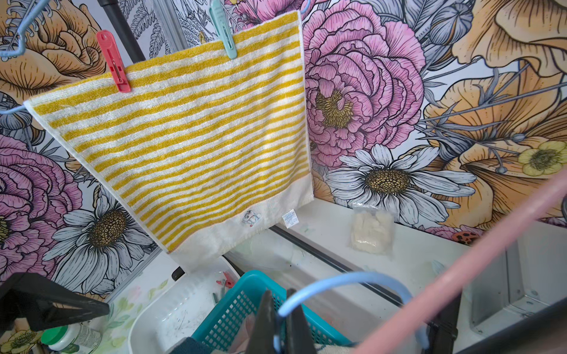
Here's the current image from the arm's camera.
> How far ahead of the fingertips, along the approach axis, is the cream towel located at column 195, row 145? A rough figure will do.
24 centimetres
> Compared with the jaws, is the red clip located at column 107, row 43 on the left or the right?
left
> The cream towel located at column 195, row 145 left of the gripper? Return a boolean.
true
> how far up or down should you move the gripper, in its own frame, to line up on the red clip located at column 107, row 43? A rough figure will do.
up 12 centimetres
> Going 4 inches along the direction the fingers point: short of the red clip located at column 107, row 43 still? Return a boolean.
true
